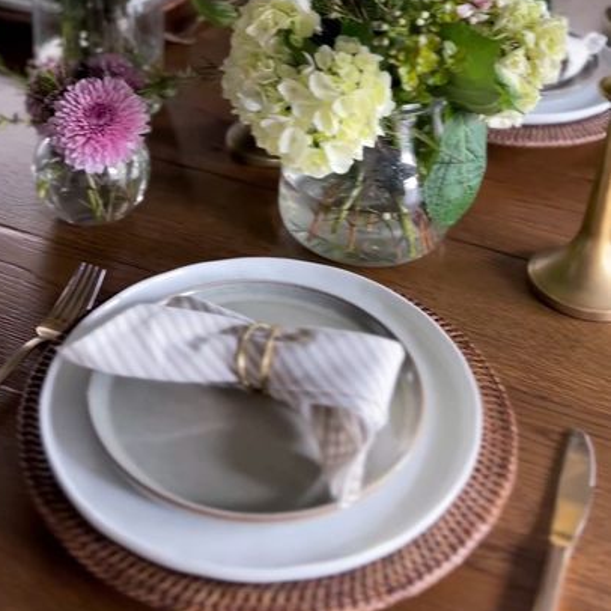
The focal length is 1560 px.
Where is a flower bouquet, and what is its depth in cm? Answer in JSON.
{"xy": [376, 42], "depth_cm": 111.8}
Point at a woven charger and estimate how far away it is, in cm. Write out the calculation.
Pixel: (312, 592)
Endpoints: (68, 551), (497, 515)
Span in the image = sqrt((497 - 68)^2 + (551 - 515)^2) = 431 px
Physical span ≈ 26.1 cm
Distance from the camera = focal length * physical span / span in the image = 1560 * 26.1 / 431 = 94.5 cm
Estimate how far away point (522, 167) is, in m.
1.404
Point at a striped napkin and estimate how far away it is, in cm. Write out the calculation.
Pixel: (268, 361)
Endpoints: (100, 322), (389, 410)
Span in the image = sqrt((389 - 100)^2 + (410 - 322)^2) = 302 px
Physical span ≈ 19.9 cm
Distance from the camera = focal length * physical span / span in the image = 1560 * 19.9 / 302 = 102.8 cm
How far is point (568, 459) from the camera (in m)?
1.048
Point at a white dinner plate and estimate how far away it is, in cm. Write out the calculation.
Pixel: (286, 538)
Endpoints: (54, 474), (479, 426)
Span in the image = sqrt((479 - 54)^2 + (474 - 426)^2) = 428 px
Physical span ≈ 26.9 cm
Distance from the camera = focal length * physical span / span in the image = 1560 * 26.9 / 428 = 98.0 cm
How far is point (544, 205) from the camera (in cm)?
134.4
